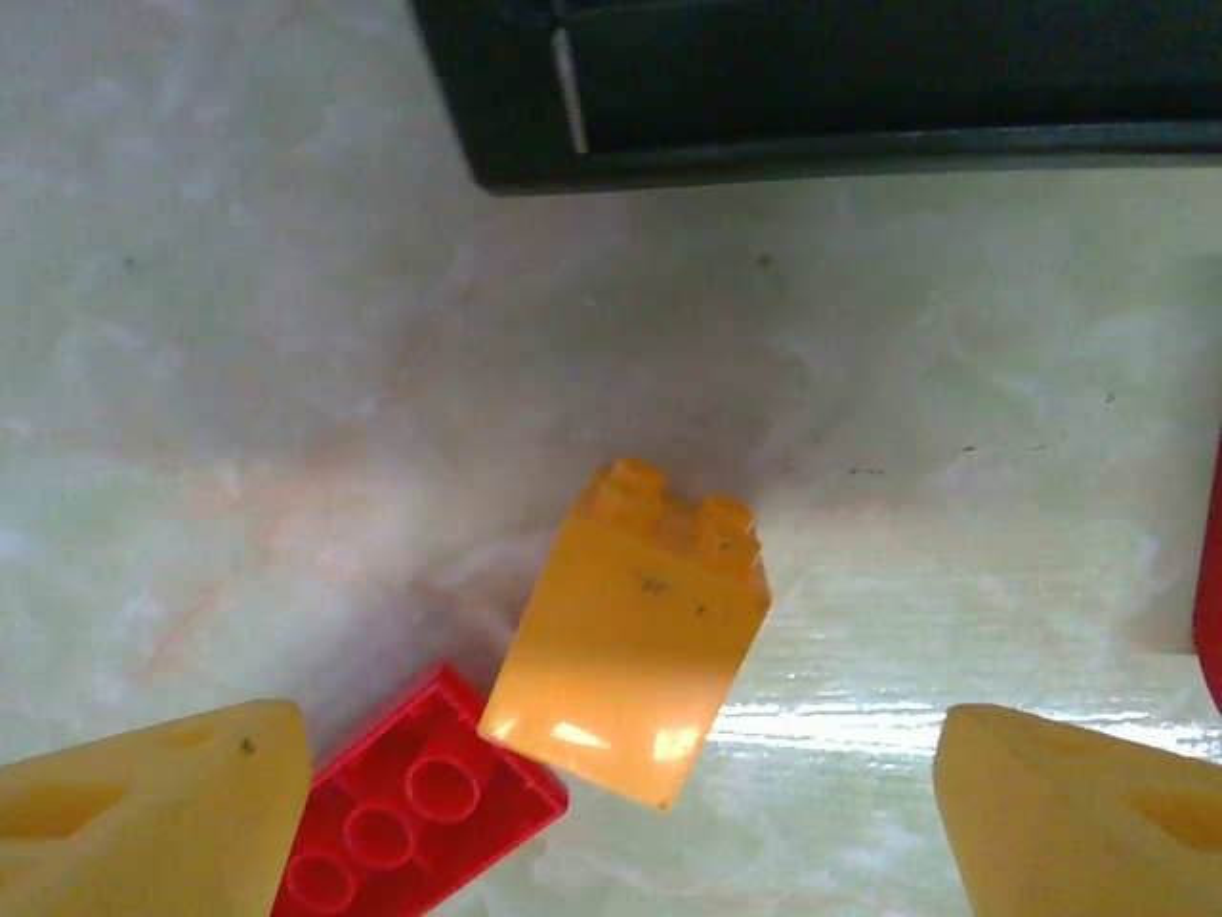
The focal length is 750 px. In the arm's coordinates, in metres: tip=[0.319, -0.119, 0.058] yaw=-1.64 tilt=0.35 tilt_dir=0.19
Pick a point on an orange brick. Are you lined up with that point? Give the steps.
Orange brick: at (625, 661)
Where the gripper would land: (629, 648)
Gap right in the picture ≈ 0.000 m
Gap up in the picture ≈ -0.002 m
Picture right, in the arm's axes = (cos(yaw), sin(yaw)) = (cos(-1.64), sin(-1.64)) = (-0.069, -0.998)
Picture up, in the arm's axes = (-sin(yaw), cos(yaw)) = (0.998, -0.069)
Move = gap right · picture right + gap up · picture up = 0.000 · (-0.069, -0.998) + (-0.002) · (0.998, -0.069) = (-0.002, 0.000) m
New position = tip + move = (0.319, -0.119) + (-0.002, 0.000) = (0.317, -0.119) m
Distance to move = √((-0.002)² + 0.000²) = 0.002 m
Lined up (within 0.02 m)? 0.002 < 0.02, so yes
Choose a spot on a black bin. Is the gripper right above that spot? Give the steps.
Black bin: at (821, 96)
Where the gripper would land: (629, 648)
Gap right in the picture ≈ 0.023 m
Gap up in the picture ≈ 0.073 m
Picture right, in the arm's axes = (cos(yaw), sin(yaw)) = (cos(-1.64), sin(-1.64)) = (-0.069, -0.998)
Picture up, in the arm's axes = (-sin(yaw), cos(yaw)) = (0.998, -0.069)
Move = gap right · picture right + gap up · picture up = 0.023 · (-0.069, -0.998) + 0.073 · (0.998, -0.069) = (0.071, -0.028) m
New position = tip + move = (0.319, -0.119) + (0.071, -0.028) = (0.390, -0.147) m
Distance to move = √(0.071² + (-0.028)²) = 0.076 m
Lined up (within 0.02 m)? 0.076 ≥ 0.02, so no
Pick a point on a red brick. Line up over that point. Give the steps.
Red brick: at (411, 812)
Where the gripper would land: (629, 648)
Gap right in the picture ≈ -0.038 m
Gap up in the picture ≈ -0.038 m
Picture right, in the arm's axes = (cos(yaw), sin(yaw)) = (cos(-1.64), sin(-1.64)) = (-0.069, -0.998)
Picture up, in the arm's axes = (-sin(yaw), cos(yaw)) = (0.998, -0.069)
Move = gap right · picture right + gap up · picture up = -0.038 · (-0.069, -0.998) + (-0.038) · (0.998, -0.069) = (-0.035, 0.041) m
New position = tip + move = (0.319, -0.119) + (-0.035, 0.041) = (0.284, -0.078) m
Distance to move = √((-0.035)² + 0.041²) = 0.054 m
Lined up to begin with (within 0.02 m)? 0.054 ≥ 0.02, so no
